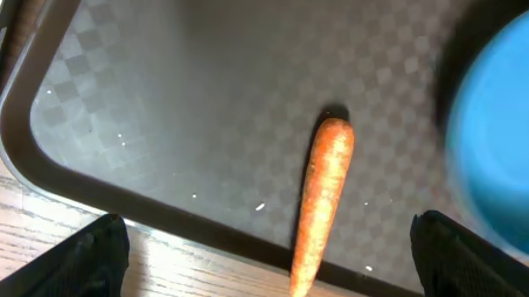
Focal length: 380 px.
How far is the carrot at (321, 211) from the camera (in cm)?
26.8
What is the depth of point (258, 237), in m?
0.288
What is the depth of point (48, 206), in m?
0.245
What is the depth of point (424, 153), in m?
0.314
